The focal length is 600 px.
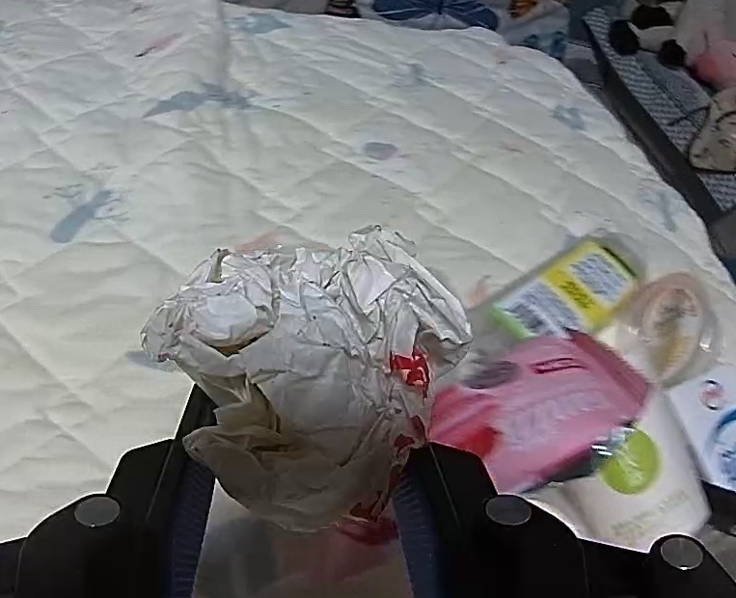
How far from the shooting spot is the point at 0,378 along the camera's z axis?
0.218 m

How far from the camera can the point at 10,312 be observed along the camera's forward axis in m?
0.238

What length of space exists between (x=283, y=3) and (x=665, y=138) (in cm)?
84.4

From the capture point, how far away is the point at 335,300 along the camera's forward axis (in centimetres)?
10.3

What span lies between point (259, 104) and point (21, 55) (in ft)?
0.624

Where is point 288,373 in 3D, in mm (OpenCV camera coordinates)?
(-13, 12, 95)

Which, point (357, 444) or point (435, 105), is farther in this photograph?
point (435, 105)

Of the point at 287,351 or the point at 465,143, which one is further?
the point at 465,143

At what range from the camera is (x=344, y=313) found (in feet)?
0.334

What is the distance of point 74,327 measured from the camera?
245 mm

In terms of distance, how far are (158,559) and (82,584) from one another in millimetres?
12

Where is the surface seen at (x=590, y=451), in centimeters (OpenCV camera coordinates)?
(7.0, 4.8, 17.2)

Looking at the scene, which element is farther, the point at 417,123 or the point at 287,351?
the point at 417,123

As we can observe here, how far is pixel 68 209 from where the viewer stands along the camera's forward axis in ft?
0.936

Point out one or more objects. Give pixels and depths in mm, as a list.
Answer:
- quilt (8, 194): 280 mm
- pink wrapper (538, 416): 184 mm
- crumpled paper wad (312, 367): 95 mm

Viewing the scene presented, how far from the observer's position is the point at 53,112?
32.9 cm

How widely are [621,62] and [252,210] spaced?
1.267m

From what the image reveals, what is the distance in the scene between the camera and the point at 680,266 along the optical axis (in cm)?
41.0
